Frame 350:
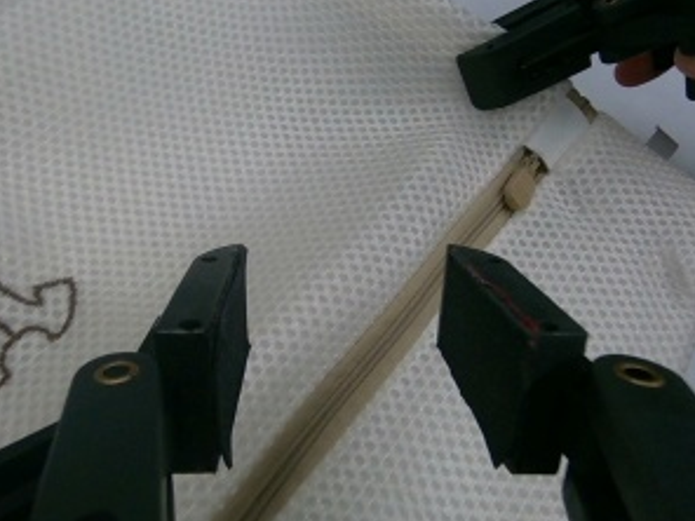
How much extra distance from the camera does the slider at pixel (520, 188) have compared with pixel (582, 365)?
12.9 cm
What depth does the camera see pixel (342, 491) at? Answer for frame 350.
14.0 cm
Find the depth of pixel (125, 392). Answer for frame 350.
6.3 cm
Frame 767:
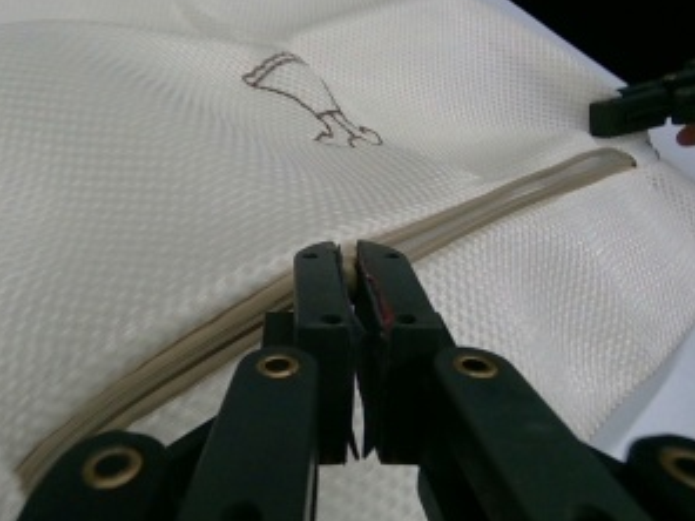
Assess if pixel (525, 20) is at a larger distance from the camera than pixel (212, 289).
Yes
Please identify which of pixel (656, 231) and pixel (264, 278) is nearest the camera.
Pixel (264, 278)
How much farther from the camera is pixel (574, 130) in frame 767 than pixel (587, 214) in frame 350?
14.8 cm
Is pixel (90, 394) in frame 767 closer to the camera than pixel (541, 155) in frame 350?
Yes
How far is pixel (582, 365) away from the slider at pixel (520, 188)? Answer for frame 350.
14.0 cm
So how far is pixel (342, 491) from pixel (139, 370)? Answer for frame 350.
9.0 cm
